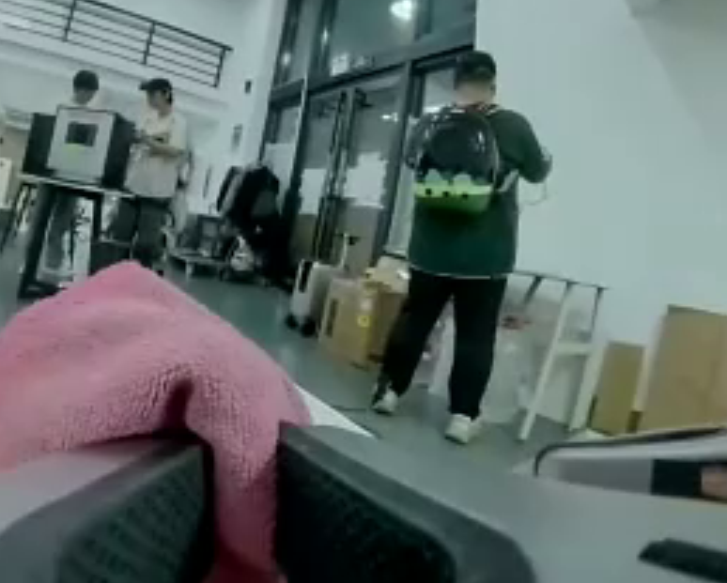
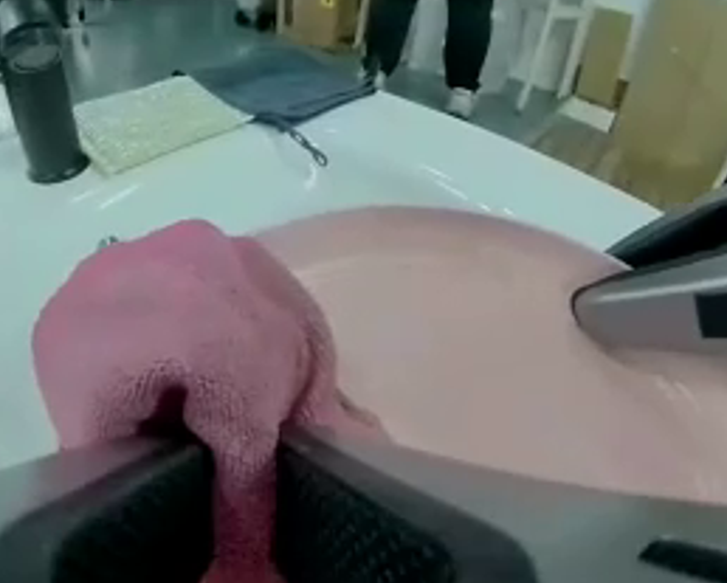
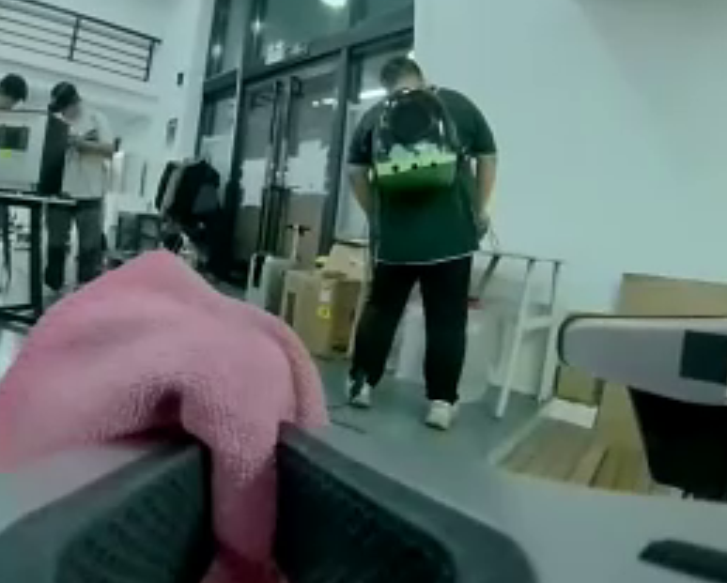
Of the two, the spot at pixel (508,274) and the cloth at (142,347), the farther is the spot at pixel (508,274).
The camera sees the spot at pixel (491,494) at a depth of 0.08 metres.
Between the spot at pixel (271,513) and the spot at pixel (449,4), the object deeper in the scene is the spot at pixel (449,4).
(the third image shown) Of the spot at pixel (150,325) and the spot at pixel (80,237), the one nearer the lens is the spot at pixel (150,325).
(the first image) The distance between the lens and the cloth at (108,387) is 0.08 metres.
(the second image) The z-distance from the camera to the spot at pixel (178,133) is 0.28 metres.
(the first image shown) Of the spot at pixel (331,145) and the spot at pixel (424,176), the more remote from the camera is the spot at pixel (331,145).
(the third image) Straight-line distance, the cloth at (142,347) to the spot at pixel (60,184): 2.46 metres.
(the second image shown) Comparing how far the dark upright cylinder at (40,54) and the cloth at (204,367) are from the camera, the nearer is the cloth.
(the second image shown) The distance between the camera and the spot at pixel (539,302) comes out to 0.21 metres.
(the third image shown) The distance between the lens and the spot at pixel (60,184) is 1.89 metres.
